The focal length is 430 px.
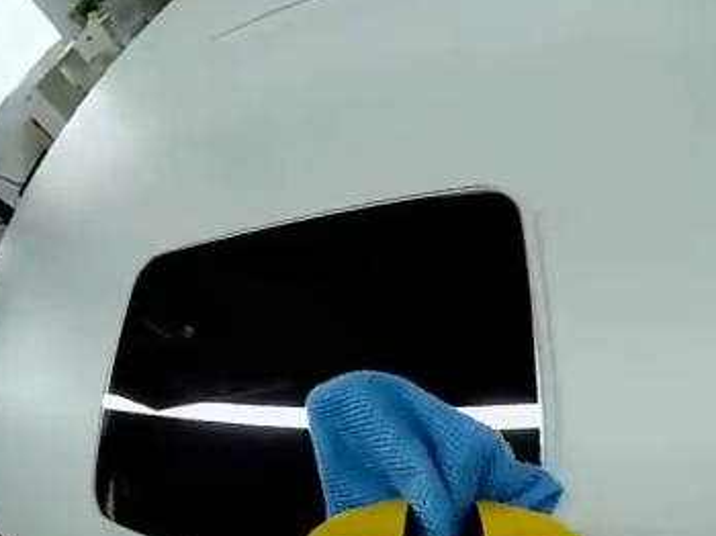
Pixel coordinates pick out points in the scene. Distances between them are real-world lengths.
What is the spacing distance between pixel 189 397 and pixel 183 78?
0.36 metres

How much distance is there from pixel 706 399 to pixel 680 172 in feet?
0.33

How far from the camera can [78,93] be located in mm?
2915

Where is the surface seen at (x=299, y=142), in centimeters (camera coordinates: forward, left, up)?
(24.5, 3.5, 7.4)

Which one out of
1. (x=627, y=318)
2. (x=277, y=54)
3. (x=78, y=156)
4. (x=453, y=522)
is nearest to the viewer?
(x=453, y=522)

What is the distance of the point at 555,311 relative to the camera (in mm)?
137

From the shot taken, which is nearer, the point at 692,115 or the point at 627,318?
the point at 627,318

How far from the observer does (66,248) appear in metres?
0.33

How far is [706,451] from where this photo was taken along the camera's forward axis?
0.304 ft

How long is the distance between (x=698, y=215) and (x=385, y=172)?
14.2 cm

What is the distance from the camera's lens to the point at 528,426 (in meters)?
0.12

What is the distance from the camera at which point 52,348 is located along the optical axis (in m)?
0.27

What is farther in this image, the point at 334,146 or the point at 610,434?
the point at 334,146

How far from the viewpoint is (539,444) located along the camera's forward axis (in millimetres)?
115

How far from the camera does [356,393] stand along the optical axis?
4.38 inches

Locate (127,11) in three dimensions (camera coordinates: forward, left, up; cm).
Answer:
(261.9, 188.6, 205.8)

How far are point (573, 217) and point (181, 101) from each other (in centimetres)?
36.4

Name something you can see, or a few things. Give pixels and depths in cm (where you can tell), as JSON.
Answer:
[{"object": "blue cleaning cloth", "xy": [418, 459], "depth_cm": 10.0}, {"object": "mirror", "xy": [336, 356]}]
